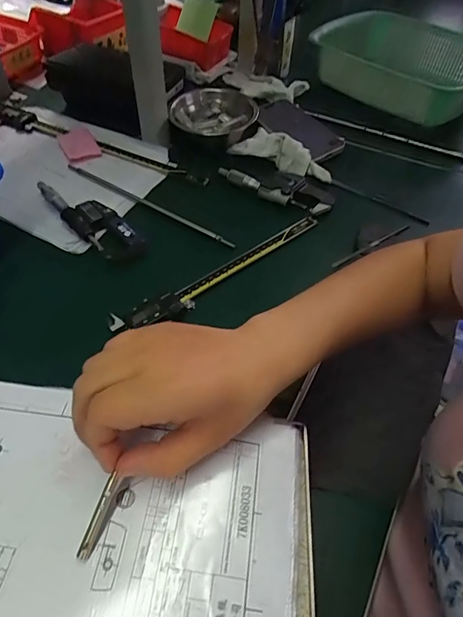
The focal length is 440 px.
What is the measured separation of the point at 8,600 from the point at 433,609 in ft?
0.883

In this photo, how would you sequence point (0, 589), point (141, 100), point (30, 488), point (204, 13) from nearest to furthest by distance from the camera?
point (0, 589)
point (30, 488)
point (141, 100)
point (204, 13)

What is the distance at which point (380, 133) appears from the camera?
661mm

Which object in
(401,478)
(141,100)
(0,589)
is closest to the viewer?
(0,589)

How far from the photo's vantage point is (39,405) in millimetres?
286

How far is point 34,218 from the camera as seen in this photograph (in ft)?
1.788

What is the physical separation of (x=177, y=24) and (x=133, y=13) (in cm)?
30.7

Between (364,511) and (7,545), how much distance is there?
0.845 ft

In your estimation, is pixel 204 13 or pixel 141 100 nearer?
pixel 141 100

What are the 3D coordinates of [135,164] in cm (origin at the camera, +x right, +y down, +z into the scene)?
(-13.4, -20.0, 61.0)

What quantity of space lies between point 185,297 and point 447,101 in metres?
0.494

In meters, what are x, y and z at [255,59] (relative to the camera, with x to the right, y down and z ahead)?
(0.041, -0.426, 0.751)

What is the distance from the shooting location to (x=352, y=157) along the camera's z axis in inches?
24.73

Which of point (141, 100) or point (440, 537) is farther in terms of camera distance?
point (141, 100)

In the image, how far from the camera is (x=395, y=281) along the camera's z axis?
31.6cm

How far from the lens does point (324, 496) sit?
1.170 feet

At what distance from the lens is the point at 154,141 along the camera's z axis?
615 mm

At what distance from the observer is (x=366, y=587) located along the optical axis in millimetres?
332

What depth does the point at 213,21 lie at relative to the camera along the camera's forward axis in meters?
0.758

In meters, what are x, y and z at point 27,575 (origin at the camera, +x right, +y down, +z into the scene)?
(-0.106, 0.139, 0.228)

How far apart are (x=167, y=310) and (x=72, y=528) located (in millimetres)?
244

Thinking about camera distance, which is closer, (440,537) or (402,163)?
(440,537)

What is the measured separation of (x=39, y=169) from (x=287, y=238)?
0.361m
